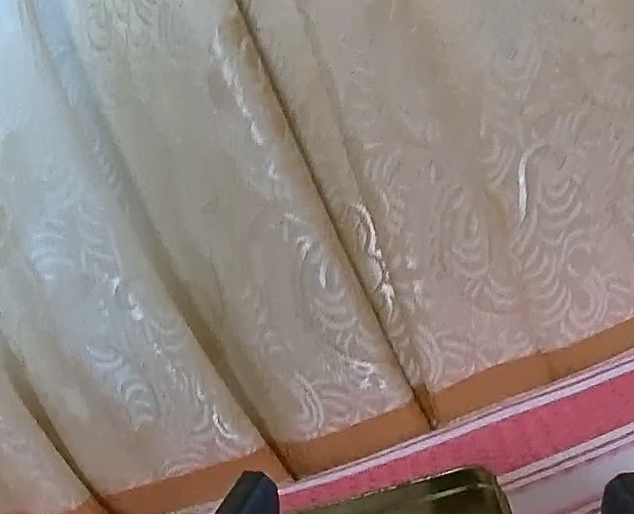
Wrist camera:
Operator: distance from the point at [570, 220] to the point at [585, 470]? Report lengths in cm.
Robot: 15.4
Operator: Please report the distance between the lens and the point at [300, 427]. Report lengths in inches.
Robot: 13.2
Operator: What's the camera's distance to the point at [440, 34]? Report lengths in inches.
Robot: 10.5
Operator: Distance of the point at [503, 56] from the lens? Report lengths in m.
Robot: 0.270
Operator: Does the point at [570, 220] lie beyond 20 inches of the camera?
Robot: no
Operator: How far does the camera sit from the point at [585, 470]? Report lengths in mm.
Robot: 231
